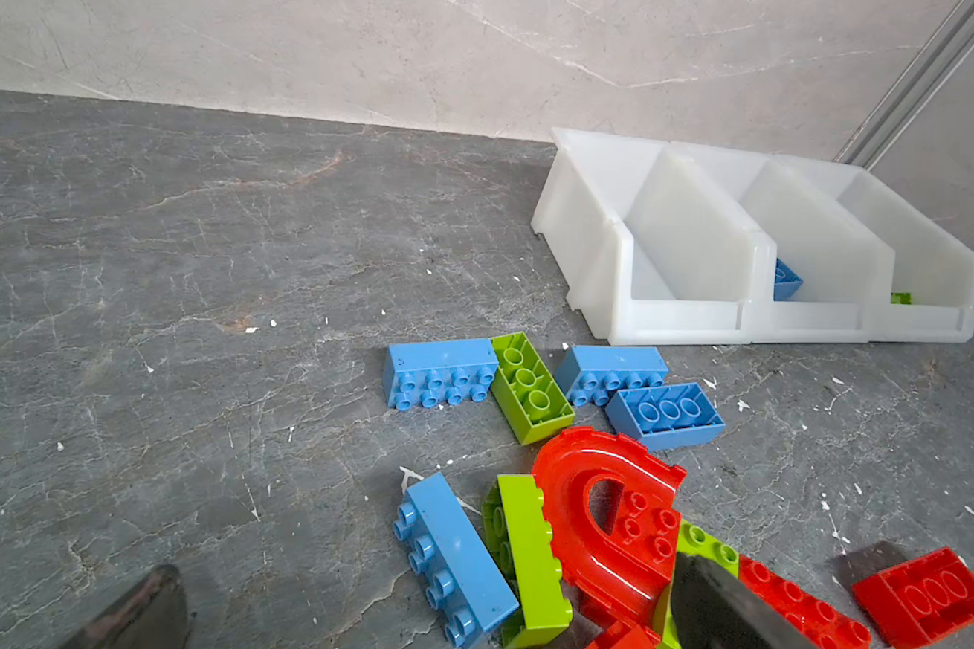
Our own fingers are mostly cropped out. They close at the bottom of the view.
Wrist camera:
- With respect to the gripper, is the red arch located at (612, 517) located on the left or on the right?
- right
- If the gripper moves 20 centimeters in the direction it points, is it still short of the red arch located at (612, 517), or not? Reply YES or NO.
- NO
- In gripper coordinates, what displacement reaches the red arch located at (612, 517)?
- 9.4 centimeters to the right, 11.9 centimeters down, 12.7 centimeters forward
